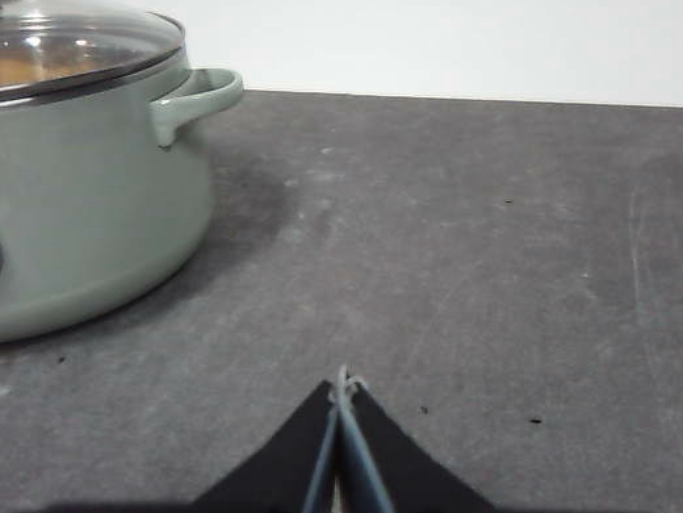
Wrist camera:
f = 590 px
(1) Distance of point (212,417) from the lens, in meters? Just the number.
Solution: 0.285
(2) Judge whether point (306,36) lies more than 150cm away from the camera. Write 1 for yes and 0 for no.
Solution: 0
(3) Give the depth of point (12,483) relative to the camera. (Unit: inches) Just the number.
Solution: 10.0
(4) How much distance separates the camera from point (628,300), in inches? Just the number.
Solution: 14.3
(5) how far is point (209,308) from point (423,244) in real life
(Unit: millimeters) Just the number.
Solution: 159
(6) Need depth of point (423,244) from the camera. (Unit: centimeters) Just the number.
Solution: 42.6
